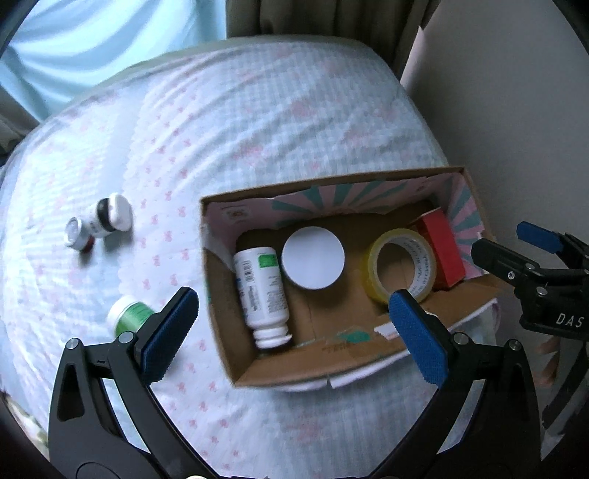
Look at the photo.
### which one is more distant the surface at (x=310, y=306) or the surface at (x=312, y=75)
Options: the surface at (x=312, y=75) | the surface at (x=310, y=306)
the surface at (x=312, y=75)

### Could you tell me how far apart the surface at (x=468, y=154) and the surface at (x=236, y=280) really are?
Options: 563 mm | 928 mm
563 mm

### What depth would a depth sensor at the camera report for the surface at (x=122, y=179)?
Options: 180 mm | 299 mm | 495 mm
299 mm

### Please report the distance between the lens and the surface at (x=327, y=412).
Options: 212 mm | 110 mm
212 mm

### Please tell me whether the surface at (x=236, y=280) or the surface at (x=468, y=154) is farther from the camera.
Options: the surface at (x=236, y=280) | the surface at (x=468, y=154)
the surface at (x=468, y=154)

### If you stretched a string from the surface at (x=122, y=179) straight to the surface at (x=327, y=412), how long would it be?
Options: 468 mm | 942 mm | 1899 mm
468 mm

